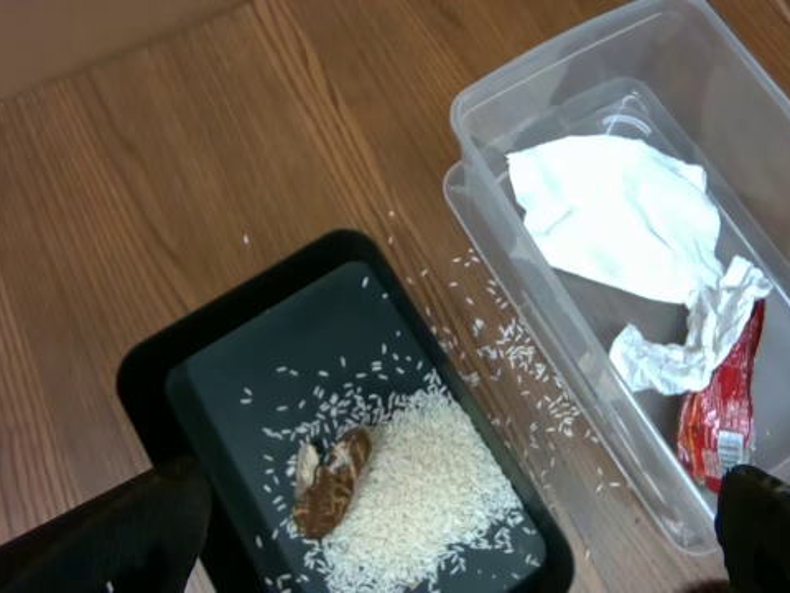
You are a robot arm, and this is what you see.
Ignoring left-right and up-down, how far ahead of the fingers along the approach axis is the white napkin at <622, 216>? 12.0 in.
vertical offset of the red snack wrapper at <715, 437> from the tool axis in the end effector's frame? Down: 6.3 in.
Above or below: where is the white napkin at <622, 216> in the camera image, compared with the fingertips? Above.
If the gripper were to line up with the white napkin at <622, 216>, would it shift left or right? Right.
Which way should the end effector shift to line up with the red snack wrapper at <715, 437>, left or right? Right.
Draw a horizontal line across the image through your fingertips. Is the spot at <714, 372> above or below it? Above.
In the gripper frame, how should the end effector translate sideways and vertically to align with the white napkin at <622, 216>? Right: 4.5 in, then down: 1.8 in.
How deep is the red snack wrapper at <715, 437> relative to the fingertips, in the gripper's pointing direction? 7.8 in.
